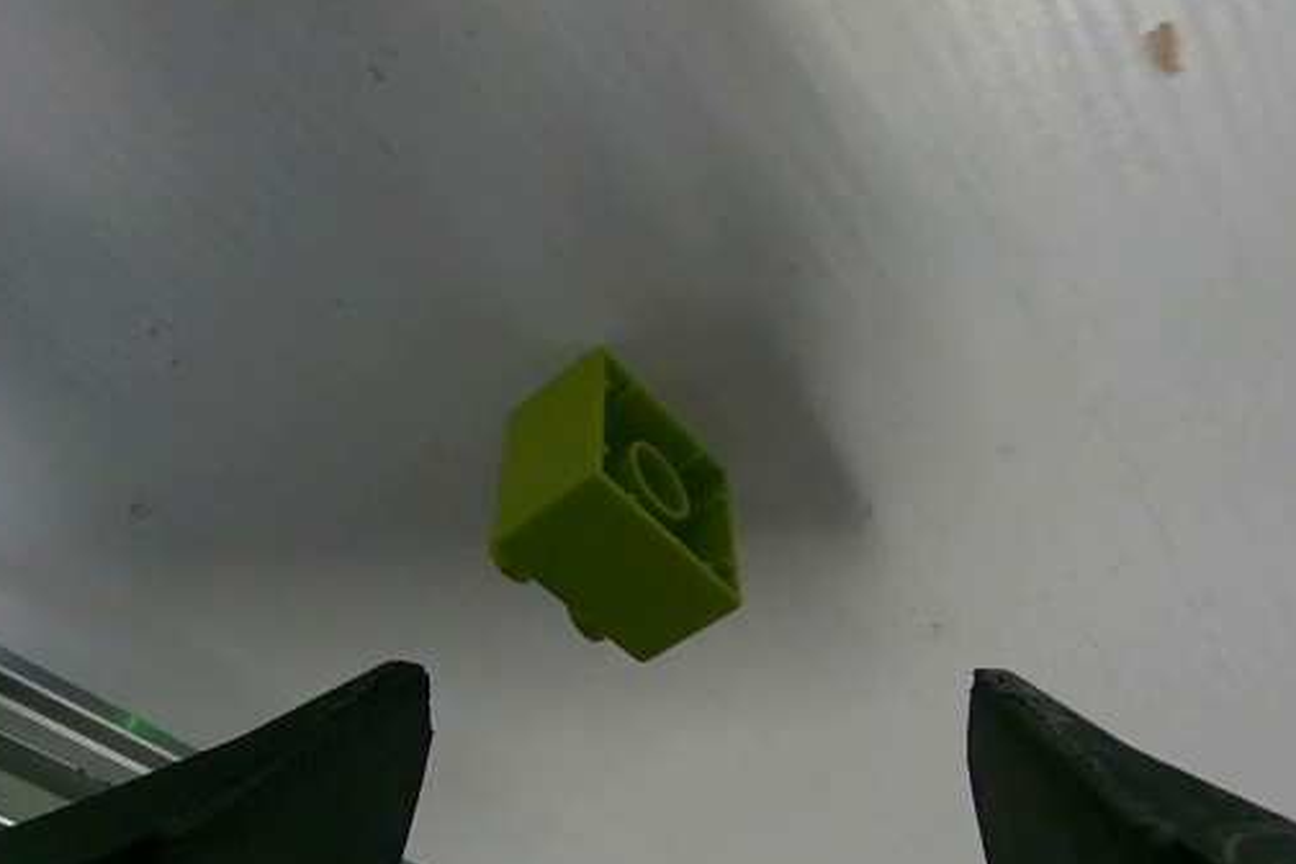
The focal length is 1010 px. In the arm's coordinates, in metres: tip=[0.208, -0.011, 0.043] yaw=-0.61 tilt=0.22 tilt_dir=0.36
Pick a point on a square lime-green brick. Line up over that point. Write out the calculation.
Square lime-green brick: at (613, 502)
Where the gripper would land: (674, 541)
Error right in the picture ≈ -0.009 m
Error up in the picture ≈ 0.033 m
Picture right, in the arm's axes = (cos(yaw), sin(yaw)) = (cos(-0.61), sin(-0.61)) = (0.820, -0.573)
Picture up, in the arm's axes = (-sin(yaw), cos(yaw)) = (0.573, 0.820)
Move = error right × picture right + error up × picture up = -0.009 × (0.820, -0.573) + 0.033 × (0.573, 0.820) = (0.012, 0.032) m
Goal = tip + move = (0.208, -0.011) + (0.012, 0.032) = (0.220, 0.021) m
Distance to move = √(0.012² + 0.032²) = 0.034 m
Lined up to begin with (within 0.02 m)? 0.034 ≥ 0.02, so no
